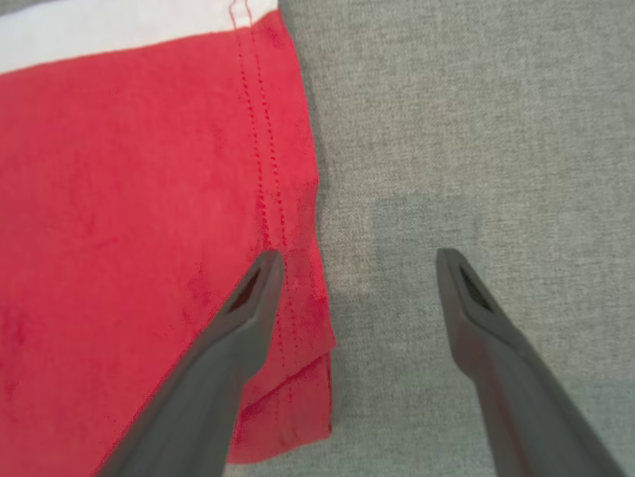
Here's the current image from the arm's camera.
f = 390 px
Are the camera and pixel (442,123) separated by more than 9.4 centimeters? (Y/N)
Y.
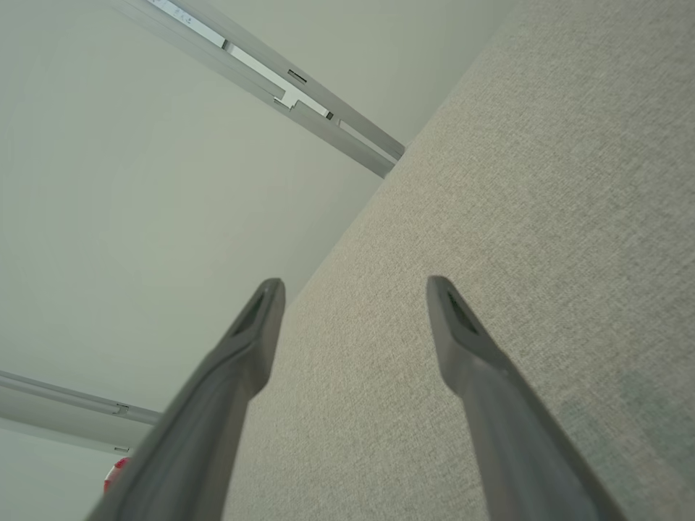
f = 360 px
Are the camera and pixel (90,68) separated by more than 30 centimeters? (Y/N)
Y.
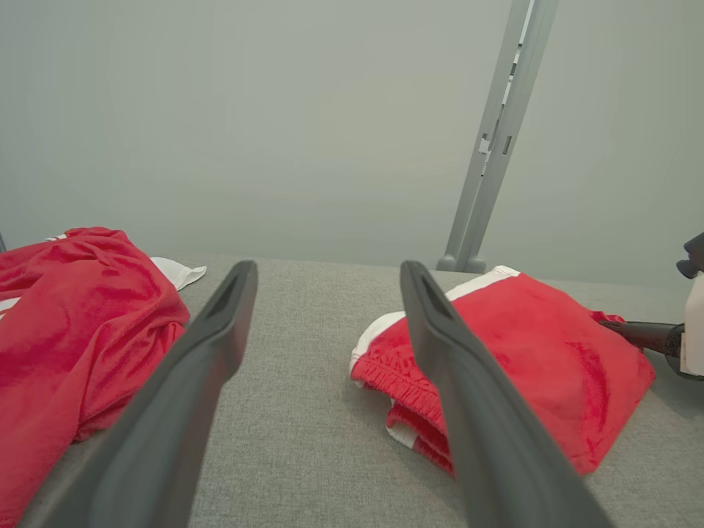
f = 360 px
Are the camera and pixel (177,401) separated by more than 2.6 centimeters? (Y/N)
Y.
